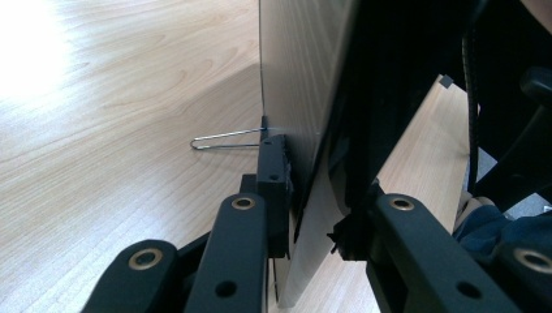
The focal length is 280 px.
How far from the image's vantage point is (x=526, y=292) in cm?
5.3

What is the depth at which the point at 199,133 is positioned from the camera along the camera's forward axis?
283 mm

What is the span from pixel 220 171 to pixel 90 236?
113mm

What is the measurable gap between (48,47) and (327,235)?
33.7 cm

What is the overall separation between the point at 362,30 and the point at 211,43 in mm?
365

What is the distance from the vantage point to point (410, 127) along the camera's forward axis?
0.41 m

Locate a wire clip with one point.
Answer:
(224, 138)

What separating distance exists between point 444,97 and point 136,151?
0.50 m

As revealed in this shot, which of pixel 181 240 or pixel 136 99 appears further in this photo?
pixel 136 99

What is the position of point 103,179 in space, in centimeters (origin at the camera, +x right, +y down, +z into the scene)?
(-13.9, 1.8, 22.6)

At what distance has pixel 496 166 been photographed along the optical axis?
47.3 cm

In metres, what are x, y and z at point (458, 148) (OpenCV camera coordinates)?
(0.277, -0.013, 0.426)

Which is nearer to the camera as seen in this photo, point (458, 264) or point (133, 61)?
point (458, 264)

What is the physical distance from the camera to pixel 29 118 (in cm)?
23.4

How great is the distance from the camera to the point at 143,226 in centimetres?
21.6

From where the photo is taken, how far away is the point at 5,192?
0.651 ft

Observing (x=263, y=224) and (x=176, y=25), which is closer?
(x=263, y=224)

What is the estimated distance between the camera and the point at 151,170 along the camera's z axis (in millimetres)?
244
